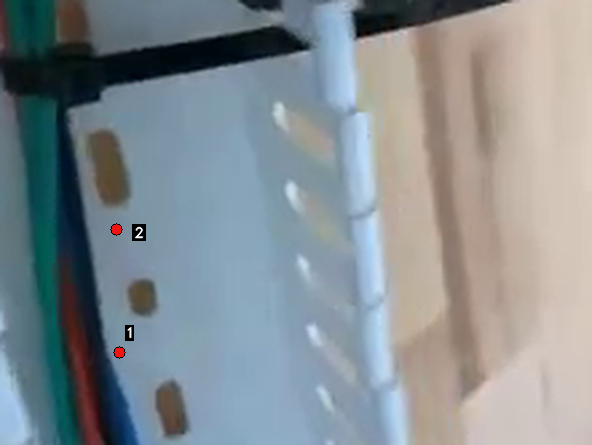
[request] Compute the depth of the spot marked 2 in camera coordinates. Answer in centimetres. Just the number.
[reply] 14.5
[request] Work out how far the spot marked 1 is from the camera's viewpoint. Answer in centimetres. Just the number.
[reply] 15.5
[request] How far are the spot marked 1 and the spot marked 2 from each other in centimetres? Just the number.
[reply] 2.3
